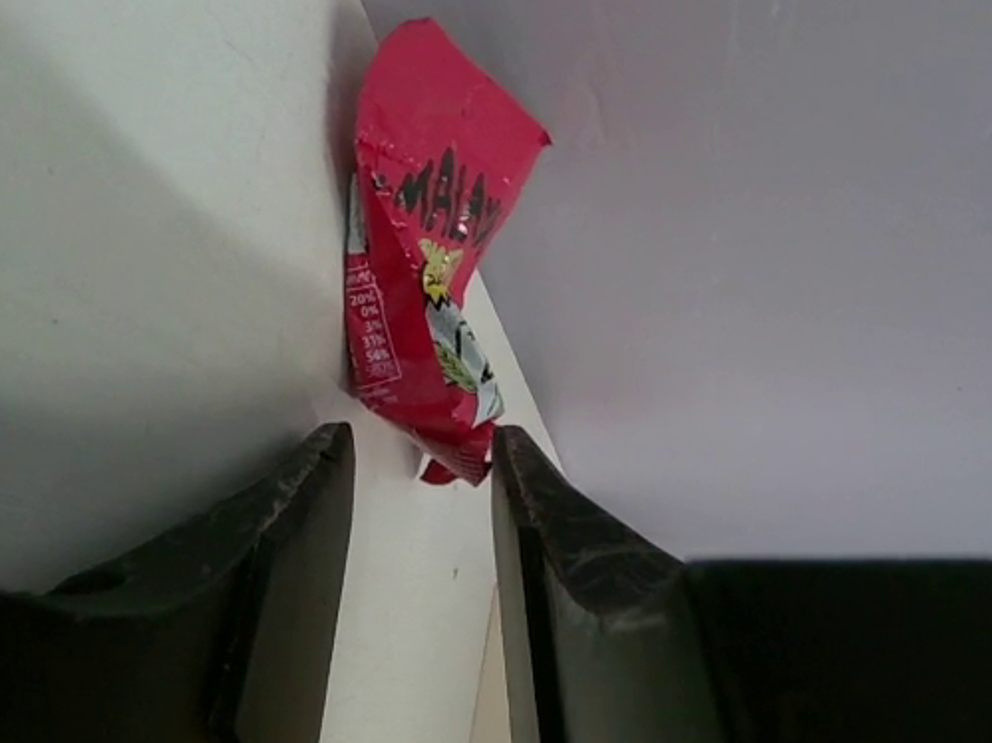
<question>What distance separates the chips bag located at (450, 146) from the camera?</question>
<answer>0.163m</answer>
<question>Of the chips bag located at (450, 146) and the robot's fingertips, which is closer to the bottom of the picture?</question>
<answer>the robot's fingertips</answer>
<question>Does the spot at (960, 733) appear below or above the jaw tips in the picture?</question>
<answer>below</answer>
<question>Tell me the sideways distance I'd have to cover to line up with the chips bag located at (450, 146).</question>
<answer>0.006m to the right</answer>
